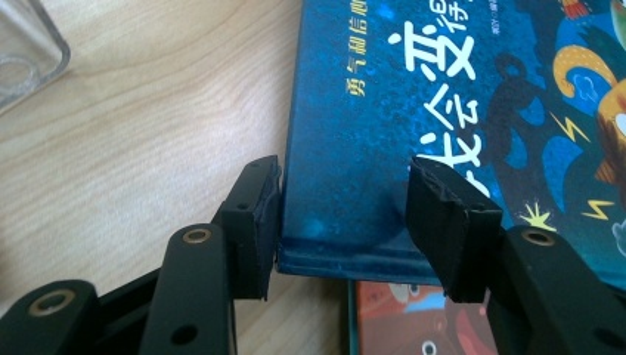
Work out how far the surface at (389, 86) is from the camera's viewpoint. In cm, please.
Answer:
11.9 cm
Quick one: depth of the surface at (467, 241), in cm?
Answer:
6.9 cm
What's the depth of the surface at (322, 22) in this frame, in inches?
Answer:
5.0 in
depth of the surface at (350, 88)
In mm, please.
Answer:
115 mm
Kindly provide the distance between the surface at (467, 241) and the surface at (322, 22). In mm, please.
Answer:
98 mm
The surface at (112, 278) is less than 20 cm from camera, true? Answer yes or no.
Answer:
yes
